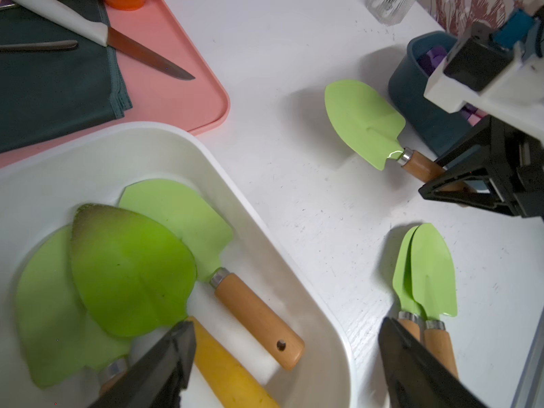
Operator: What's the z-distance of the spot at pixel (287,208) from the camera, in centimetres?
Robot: 25.0
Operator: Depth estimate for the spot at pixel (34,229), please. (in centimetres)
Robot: 18.1
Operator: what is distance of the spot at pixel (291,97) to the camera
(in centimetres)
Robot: 31.3
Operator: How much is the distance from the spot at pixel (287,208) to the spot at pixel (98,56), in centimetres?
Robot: 25.4
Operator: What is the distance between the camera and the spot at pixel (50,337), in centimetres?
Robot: 15.3
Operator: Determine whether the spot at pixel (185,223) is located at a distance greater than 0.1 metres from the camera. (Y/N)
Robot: Y
